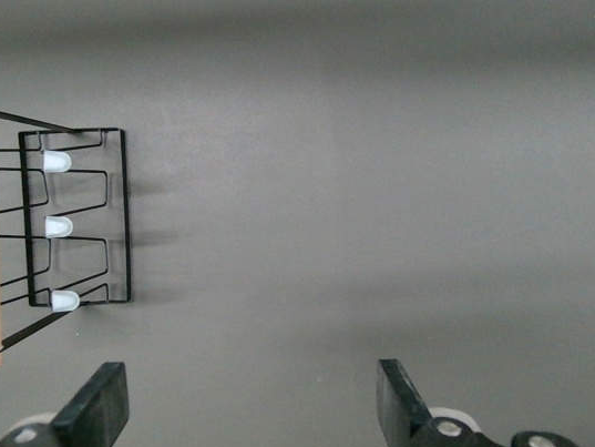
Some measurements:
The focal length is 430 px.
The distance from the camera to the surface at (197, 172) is 54.9 cm.
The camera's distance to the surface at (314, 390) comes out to 57.4 cm.
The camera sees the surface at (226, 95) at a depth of 54.4 cm.
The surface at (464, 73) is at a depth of 55.1 cm.
